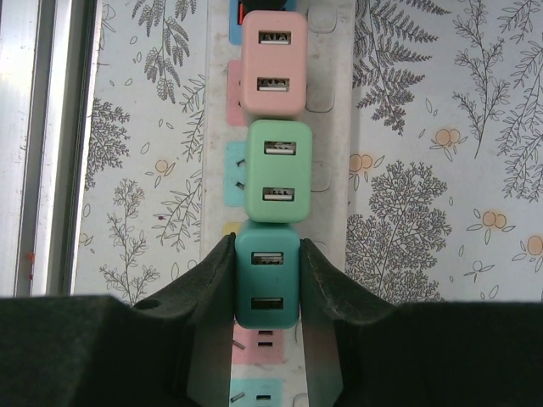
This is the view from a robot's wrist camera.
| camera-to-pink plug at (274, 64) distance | 0.127m |
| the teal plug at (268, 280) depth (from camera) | 0.129m |
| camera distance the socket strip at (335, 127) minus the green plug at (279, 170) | 0.047m |
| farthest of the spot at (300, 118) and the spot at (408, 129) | The spot at (408, 129) |
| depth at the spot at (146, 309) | 0.071m |
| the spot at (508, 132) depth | 0.214m |
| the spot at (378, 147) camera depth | 0.209m |
